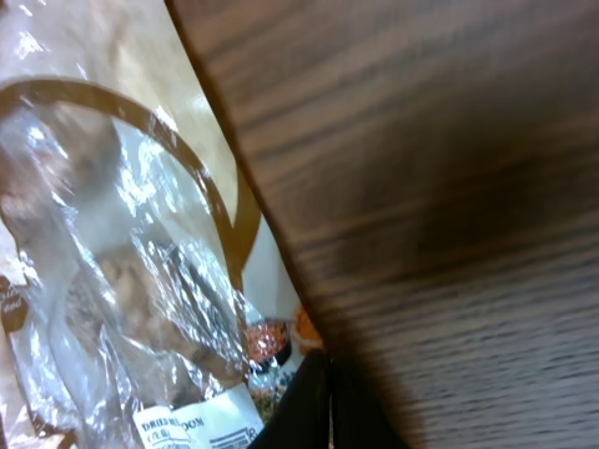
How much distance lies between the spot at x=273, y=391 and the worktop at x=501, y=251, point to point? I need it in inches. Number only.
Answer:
3.2
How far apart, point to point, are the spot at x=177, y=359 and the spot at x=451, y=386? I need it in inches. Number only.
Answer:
3.5
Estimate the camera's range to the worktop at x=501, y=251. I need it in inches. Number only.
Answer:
3.9
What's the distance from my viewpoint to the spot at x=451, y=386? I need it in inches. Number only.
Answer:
4.5
